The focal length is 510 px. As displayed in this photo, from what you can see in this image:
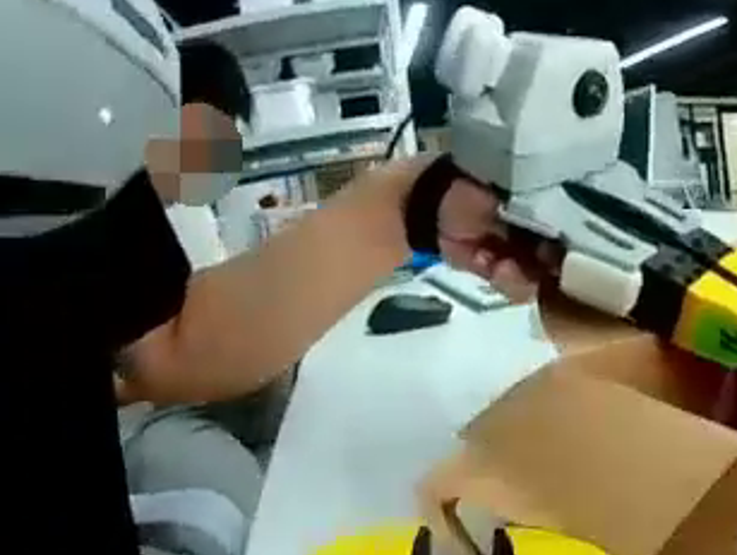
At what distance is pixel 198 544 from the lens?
37.8 cm

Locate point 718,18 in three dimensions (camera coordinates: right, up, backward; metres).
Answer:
(3.178, 2.544, -3.473)

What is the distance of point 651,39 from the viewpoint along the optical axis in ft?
13.300

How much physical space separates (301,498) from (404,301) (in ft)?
1.181

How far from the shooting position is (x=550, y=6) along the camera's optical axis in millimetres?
3857

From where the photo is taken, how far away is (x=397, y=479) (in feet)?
0.880

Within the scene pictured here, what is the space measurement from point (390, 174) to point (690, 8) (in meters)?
4.955

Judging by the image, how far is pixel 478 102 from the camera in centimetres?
21.3

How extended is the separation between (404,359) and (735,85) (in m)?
5.637

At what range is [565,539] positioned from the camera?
94 millimetres

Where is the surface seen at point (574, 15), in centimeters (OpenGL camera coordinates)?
(182.3, 248.6, -398.6)

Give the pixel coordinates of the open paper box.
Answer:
(692, 481)

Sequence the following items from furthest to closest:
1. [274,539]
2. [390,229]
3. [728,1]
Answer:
[728,1]
[390,229]
[274,539]

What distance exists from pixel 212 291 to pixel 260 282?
41mm

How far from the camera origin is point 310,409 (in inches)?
15.54

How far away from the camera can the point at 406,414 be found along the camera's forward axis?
353 mm

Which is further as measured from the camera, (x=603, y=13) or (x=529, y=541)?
(x=603, y=13)

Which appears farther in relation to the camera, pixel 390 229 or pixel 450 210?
pixel 390 229
